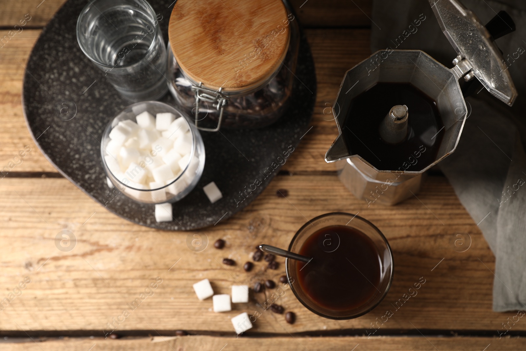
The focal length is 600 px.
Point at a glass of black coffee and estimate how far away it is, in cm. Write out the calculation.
Position in the image: (340, 265)
Edges: (323, 215), (357, 316)
Apparent span = sqrt((357 - 323)^2 + (316 - 215)^2) = 107 px
Actual span ≈ 8.4 cm
Distance from the camera = focal length * actual span / apparent span = 600 * 8.4 / 107 = 47.1 cm
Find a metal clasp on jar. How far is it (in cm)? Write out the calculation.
Position in the image: (209, 98)
Edges: (201, 82), (213, 131)
Apparent span = sqrt((213 - 201)^2 + (131 - 82)^2) = 50 px
Actual span ≈ 3.8 cm
Distance from the camera = focal length * actual span / apparent span = 600 * 3.8 / 50 = 45.6 cm
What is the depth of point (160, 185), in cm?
47.6
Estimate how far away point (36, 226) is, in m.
0.514
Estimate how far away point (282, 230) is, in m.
0.506
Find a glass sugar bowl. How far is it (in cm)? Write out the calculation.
Position in the image: (153, 152)
Edges: (110, 122), (195, 185)
Apparent span = sqrt((195 - 110)^2 + (185 - 122)^2) = 106 px
Actual span ≈ 8.6 cm
Distance from the camera = focal length * actual span / apparent span = 600 * 8.6 / 106 = 48.7 cm
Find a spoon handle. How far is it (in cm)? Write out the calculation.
Position in the image: (283, 253)
Edges: (259, 246), (310, 260)
Apparent span = sqrt((310 - 259)^2 + (260 - 246)^2) = 53 px
Actual span ≈ 4.0 cm
Distance from the camera = focal length * actual span / apparent span = 600 * 4.0 / 53 = 45.3 cm
